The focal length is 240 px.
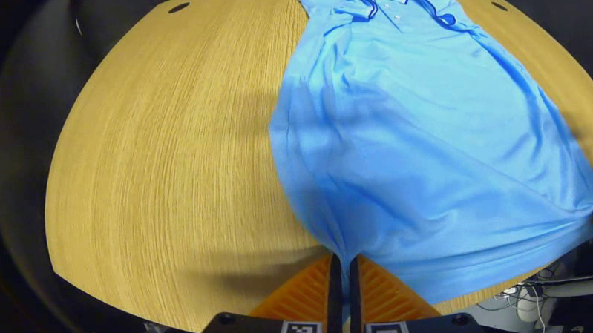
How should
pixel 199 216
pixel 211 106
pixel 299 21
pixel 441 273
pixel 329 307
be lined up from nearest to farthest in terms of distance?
pixel 329 307 → pixel 441 273 → pixel 199 216 → pixel 211 106 → pixel 299 21

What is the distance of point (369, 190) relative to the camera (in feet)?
0.51

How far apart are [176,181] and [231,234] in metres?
0.07

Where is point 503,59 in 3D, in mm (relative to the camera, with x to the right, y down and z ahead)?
(271, -167, 197)

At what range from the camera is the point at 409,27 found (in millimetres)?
245

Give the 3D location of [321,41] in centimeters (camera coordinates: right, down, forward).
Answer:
(2.2, -15.6, 22.9)

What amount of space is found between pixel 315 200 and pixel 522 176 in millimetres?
185

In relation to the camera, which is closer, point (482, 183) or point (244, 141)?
point (482, 183)

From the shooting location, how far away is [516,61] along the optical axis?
18.9 centimetres

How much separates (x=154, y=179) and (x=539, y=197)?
13.49 inches

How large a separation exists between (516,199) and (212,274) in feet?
0.80

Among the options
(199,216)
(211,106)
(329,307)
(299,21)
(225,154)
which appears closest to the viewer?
(329,307)

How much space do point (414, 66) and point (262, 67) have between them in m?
0.16

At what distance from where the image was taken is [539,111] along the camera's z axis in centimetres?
15.4

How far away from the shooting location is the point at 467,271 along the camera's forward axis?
0.397 ft

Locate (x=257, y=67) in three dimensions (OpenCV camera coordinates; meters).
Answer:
(-0.046, -0.121, 0.236)

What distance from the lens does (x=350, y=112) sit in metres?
0.19

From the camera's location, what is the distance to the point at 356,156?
16.8cm

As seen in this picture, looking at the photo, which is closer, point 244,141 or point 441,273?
point 441,273

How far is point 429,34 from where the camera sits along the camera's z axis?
0.24 meters

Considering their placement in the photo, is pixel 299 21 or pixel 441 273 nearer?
pixel 441 273

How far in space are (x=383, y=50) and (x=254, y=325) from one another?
0.28 m

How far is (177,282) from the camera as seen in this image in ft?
0.49
